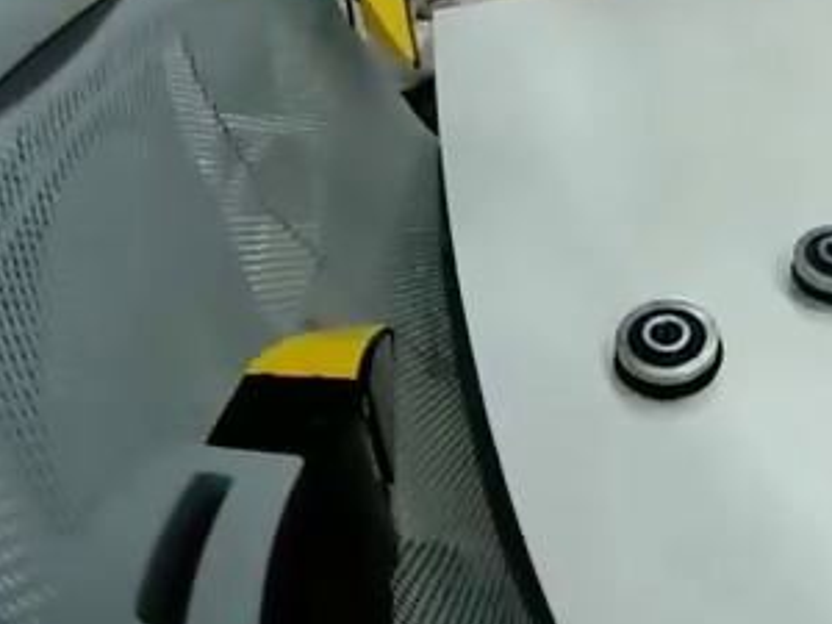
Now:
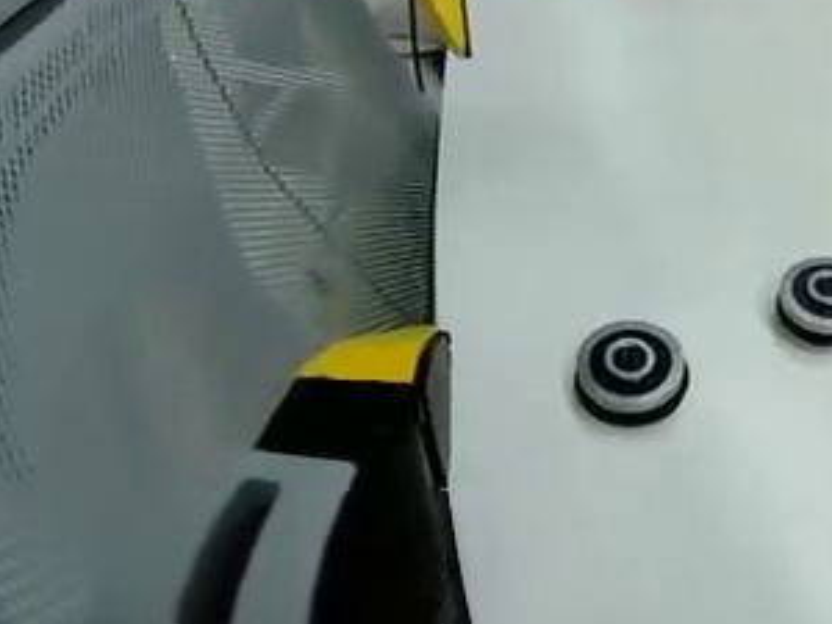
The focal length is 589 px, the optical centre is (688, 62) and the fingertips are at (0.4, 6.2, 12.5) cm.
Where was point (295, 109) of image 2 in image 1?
[293, 141]
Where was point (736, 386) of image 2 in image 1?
[762, 352]
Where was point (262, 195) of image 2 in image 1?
[264, 226]
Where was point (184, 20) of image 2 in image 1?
[186, 55]
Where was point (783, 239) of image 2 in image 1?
[786, 212]
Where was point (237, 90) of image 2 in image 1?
[238, 123]
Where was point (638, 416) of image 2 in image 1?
[677, 388]
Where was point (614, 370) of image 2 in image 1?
[652, 344]
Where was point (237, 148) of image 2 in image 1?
[241, 181]
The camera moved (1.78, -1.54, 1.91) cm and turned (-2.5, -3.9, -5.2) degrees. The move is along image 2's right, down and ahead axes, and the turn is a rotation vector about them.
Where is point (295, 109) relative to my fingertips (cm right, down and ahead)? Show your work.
Match in image 1: (293, 141)
Lens distortion: too large to triangulate
Estimated depth ~ 24.1 cm
Right of the camera ~ -19.3 cm
Down from the camera ~ 2.3 cm
Offset = (right, down, depth) - fingertips = (-19.3, 2.3, 24.1) - (0.4, 6.2, 12.5) = (-19.7, -3.9, 11.6) cm
Between the fingers? no
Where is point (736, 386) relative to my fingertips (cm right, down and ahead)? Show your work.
Match in image 1: (762, 352)
Lens distortion: too large to triangulate
Estimated depth ~ 21.1 cm
Right of the camera ~ 1.9 cm
Down from the camera ~ 13.1 cm
Offset = (right, down, depth) - fingertips = (1.9, 13.1, 21.1) - (0.4, 6.2, 12.5) = (1.5, 6.9, 8.6) cm
Between the fingers? no
